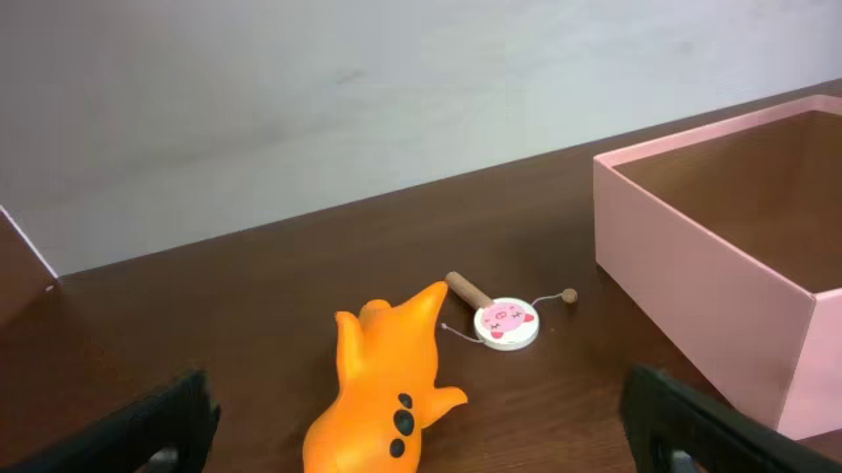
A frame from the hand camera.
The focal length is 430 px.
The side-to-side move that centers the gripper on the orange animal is 1in left.
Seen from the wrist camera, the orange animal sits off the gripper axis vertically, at 4in down.
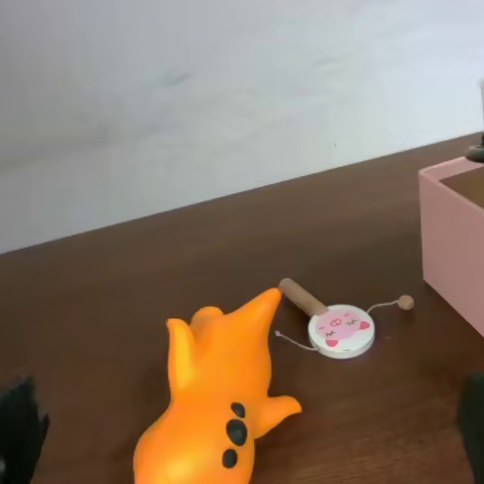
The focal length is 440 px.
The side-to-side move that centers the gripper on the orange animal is 1in left.
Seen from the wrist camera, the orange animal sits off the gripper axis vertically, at 4in down.
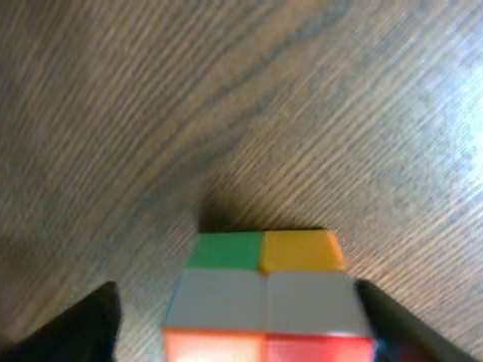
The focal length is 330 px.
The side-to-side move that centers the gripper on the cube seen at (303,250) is 1in right.
